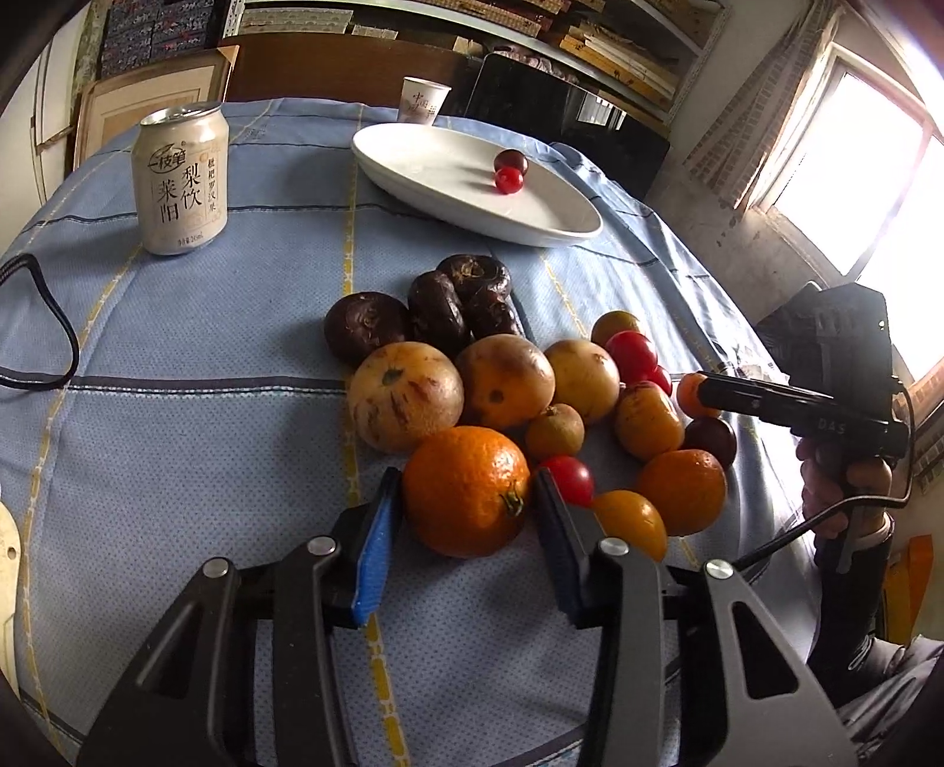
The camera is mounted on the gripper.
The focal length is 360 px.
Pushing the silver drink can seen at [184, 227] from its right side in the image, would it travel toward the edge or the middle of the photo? the edge
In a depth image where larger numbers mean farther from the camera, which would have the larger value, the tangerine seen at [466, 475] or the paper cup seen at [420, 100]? the paper cup
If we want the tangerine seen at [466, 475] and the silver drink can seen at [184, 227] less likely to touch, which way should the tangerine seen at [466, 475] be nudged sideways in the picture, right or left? right
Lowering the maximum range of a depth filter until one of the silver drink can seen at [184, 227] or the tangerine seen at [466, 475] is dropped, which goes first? the silver drink can
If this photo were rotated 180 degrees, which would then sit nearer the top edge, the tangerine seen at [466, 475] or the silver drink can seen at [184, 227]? the tangerine
